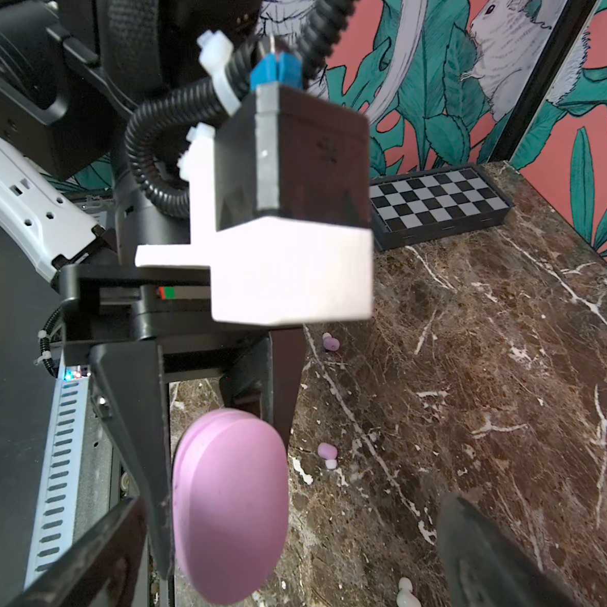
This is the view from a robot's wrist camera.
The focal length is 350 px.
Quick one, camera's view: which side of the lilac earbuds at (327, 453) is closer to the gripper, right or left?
left
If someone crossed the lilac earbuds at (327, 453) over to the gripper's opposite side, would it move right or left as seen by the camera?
left
